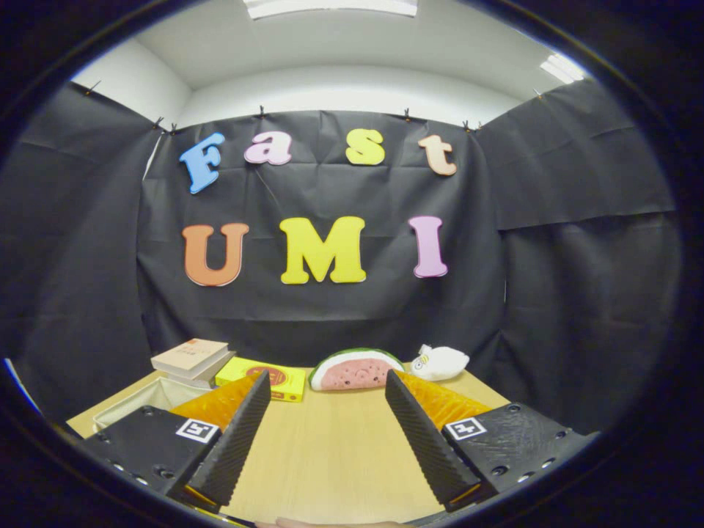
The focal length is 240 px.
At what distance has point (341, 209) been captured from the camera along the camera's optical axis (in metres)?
1.012

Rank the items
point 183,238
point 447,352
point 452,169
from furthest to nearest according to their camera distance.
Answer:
1. point 452,169
2. point 183,238
3. point 447,352

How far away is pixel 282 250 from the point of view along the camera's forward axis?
0.976 m

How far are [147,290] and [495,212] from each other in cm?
184.6

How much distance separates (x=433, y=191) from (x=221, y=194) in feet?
3.382

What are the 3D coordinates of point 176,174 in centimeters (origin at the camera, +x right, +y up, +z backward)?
(-97.0, 58.8, -95.6)

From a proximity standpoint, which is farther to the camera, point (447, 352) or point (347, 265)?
point (347, 265)

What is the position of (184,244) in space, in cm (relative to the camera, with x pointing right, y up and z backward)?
(-80.4, 11.3, -92.9)

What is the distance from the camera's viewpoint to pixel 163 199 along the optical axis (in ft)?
3.007

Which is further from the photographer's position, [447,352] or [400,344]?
[400,344]

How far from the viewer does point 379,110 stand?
1096 mm

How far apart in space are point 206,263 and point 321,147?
0.847 meters

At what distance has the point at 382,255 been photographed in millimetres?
1010

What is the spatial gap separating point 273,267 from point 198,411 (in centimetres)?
93.4

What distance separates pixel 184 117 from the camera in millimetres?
1008

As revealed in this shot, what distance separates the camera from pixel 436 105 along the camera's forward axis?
114.0cm

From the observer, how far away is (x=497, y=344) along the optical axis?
39.81 inches

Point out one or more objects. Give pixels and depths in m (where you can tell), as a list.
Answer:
- yellow box [289, 380]: 0.615 m
- pale storage box [138, 400]
- bare wooden tabletop [328, 454]
- white plush [439, 363]: 0.639 m
- watermelon-slice plush [356, 369]: 0.632 m
